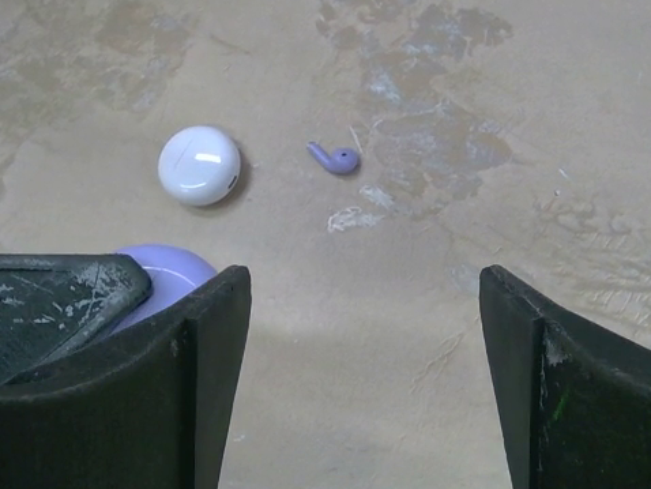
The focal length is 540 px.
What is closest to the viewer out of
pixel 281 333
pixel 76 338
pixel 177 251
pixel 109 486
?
pixel 109 486

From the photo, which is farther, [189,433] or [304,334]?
[304,334]

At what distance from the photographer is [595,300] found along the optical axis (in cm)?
27.9

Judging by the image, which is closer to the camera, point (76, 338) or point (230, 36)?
point (76, 338)

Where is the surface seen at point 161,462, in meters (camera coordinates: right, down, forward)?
(-0.026, 0.035, 0.090)

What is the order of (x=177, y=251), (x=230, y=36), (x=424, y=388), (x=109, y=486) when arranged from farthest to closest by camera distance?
(x=230, y=36)
(x=424, y=388)
(x=177, y=251)
(x=109, y=486)

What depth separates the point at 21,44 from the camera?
395 millimetres

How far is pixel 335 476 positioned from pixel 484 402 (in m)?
0.087

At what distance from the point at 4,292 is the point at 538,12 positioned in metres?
0.325

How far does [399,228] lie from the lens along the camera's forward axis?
12.18 inches

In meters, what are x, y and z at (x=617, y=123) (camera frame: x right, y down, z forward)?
(0.172, -0.071, 0.298)

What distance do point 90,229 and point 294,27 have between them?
186 millimetres

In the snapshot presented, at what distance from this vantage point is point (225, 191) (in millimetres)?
324

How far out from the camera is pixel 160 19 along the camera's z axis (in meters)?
0.377

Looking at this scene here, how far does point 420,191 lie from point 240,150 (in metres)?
0.116

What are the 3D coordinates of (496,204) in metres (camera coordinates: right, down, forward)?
(0.099, -0.023, 0.301)

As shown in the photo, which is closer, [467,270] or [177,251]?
[177,251]

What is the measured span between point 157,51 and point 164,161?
0.097m

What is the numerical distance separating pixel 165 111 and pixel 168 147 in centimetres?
4.5

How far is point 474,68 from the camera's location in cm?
32.3

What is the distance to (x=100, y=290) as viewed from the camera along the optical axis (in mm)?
147

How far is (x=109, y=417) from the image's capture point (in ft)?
0.239

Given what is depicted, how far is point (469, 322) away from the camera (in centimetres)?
29.0
